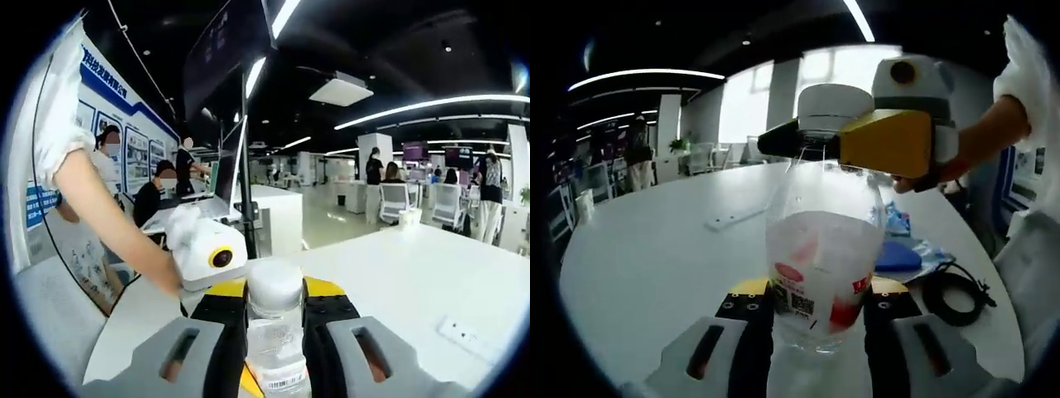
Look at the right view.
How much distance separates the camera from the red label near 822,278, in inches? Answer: 2.7
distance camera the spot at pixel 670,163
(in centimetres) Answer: 210.4
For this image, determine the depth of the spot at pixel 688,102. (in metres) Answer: 4.208
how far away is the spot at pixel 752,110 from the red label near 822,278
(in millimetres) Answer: 3912
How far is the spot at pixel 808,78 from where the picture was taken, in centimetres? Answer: 239.5
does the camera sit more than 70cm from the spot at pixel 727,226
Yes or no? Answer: No.
